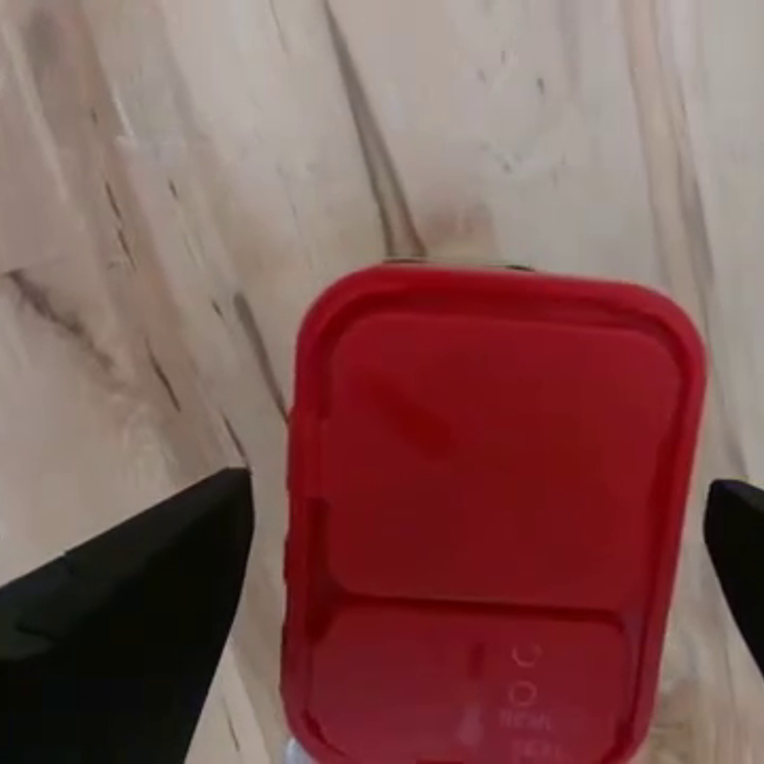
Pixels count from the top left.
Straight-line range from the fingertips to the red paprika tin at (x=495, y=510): 1.2 inches.
